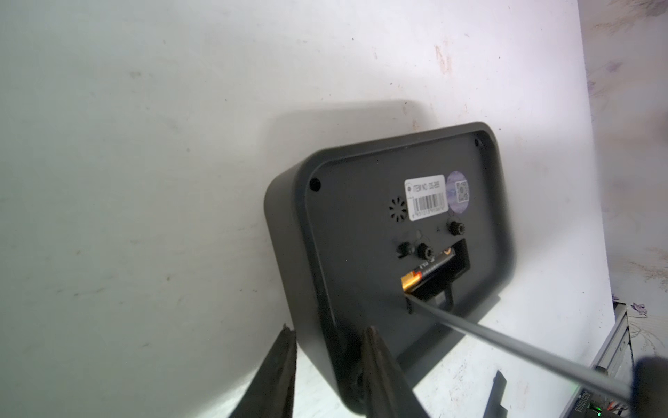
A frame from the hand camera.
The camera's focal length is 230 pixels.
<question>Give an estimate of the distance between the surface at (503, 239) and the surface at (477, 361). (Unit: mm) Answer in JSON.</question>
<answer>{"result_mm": 114}</answer>
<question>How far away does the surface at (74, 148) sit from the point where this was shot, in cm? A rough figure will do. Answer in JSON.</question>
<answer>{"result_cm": 8}</answer>
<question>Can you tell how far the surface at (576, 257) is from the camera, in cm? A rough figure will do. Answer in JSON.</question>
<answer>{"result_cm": 35}</answer>
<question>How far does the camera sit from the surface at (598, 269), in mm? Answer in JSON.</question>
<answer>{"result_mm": 399}</answer>
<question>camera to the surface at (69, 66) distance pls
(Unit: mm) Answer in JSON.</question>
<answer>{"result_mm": 82}</answer>
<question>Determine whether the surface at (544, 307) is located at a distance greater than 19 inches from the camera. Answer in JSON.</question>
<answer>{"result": false}</answer>
